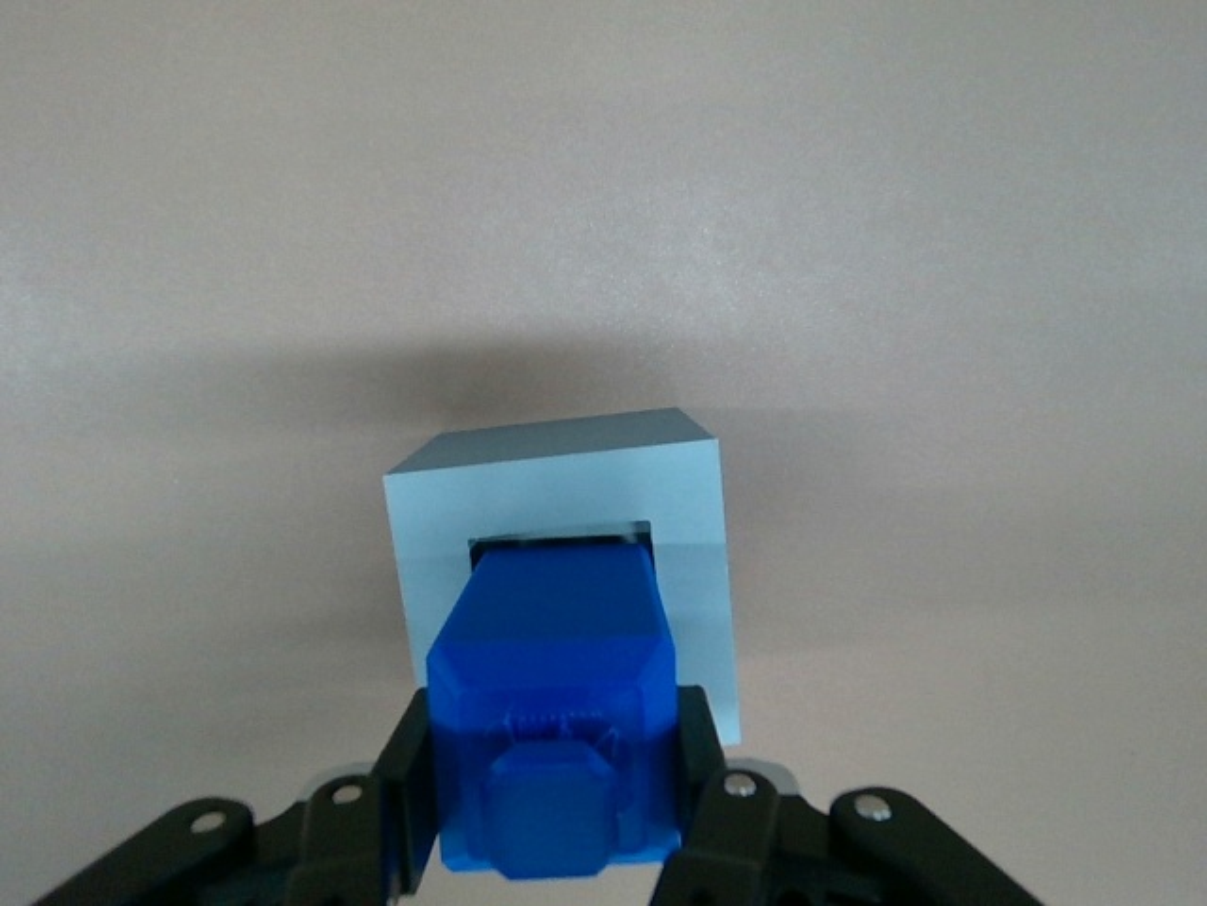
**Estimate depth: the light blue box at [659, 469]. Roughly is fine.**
20 cm

